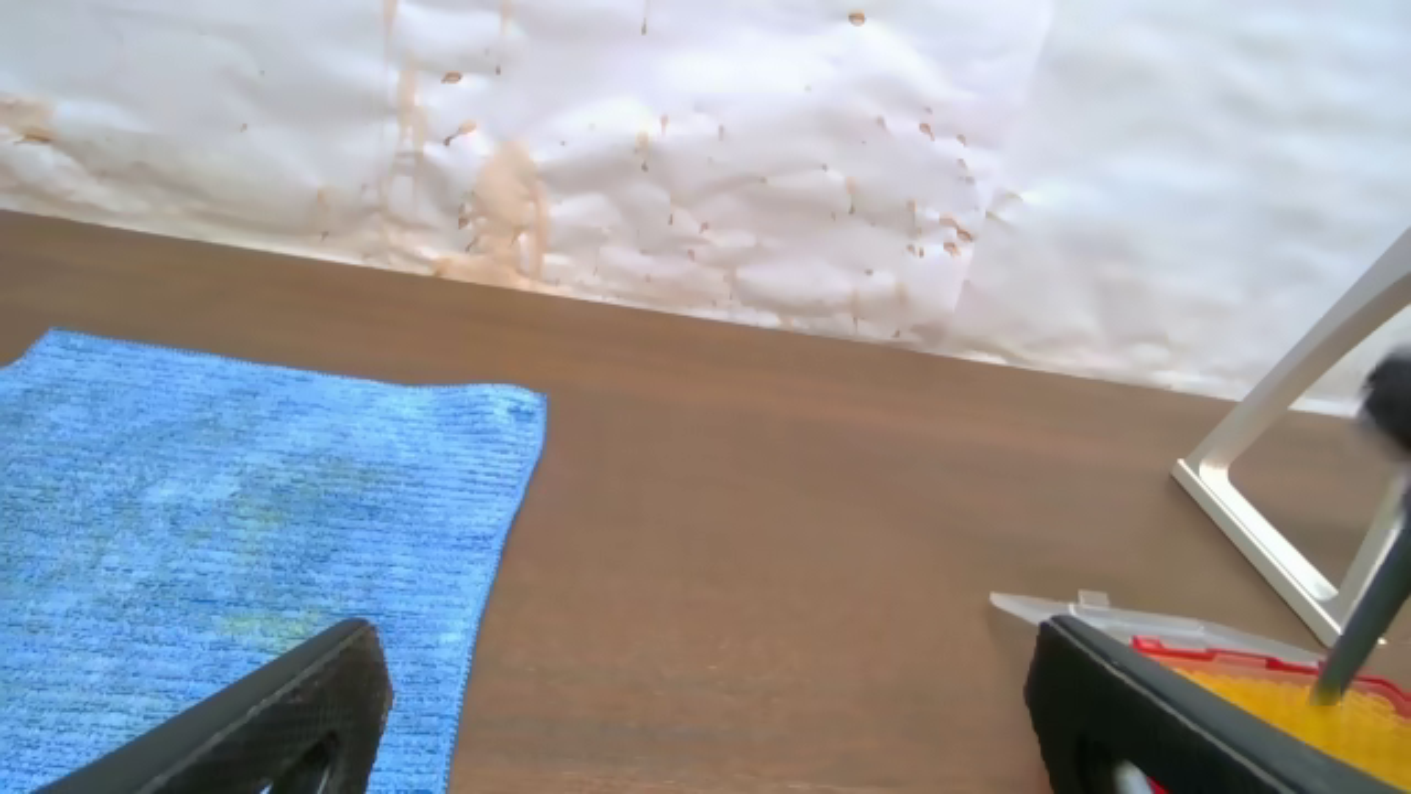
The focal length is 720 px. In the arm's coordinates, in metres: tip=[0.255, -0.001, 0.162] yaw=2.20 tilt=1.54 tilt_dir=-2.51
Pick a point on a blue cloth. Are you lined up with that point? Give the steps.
Blue cloth: pixel (248, 499)
Going straight down, the gripper lands: below the image
Error right in the image ≈ -0.199 m
Error up in the image ≈ 0.193 m
Image right, in the arm's axes = (cos(yaw), sin(yaw)) = (cos(2.20), sin(2.20)) = (-0.589, 0.808)
Image up, in the arm's axes = (-sin(yaw), cos(yaw)) = (-0.808, -0.589)
Move = error right · image right + error up · image up = -0.199 · (-0.589, 0.808) + 0.193 · (-0.808, -0.589) = (-0.039, -0.274) m
Goal = tip + move = (0.255, -0.001) + (-0.039, -0.274) = (0.216, -0.275) m
Distance to move = √((-0.039)² + (-0.274)²) = 0.277 m
Lined up (within 0.02 m)? 0.277 ≥ 0.02, so no
